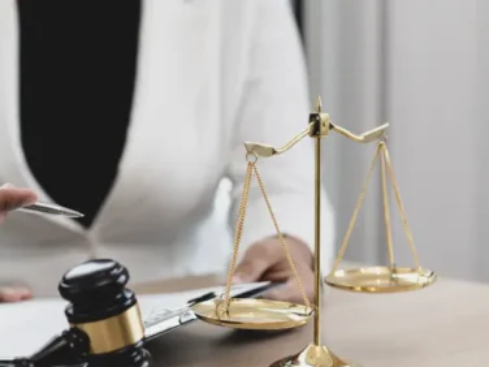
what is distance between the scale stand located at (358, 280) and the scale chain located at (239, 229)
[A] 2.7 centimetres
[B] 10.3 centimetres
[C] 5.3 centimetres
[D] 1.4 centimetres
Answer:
B
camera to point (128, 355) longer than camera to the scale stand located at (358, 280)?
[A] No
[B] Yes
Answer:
A
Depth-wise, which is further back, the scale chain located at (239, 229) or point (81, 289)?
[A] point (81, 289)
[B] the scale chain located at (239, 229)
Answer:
B
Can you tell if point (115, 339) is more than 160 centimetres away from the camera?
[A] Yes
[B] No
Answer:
B
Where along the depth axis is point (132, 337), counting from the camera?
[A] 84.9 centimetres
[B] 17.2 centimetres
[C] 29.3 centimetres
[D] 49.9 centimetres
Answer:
A
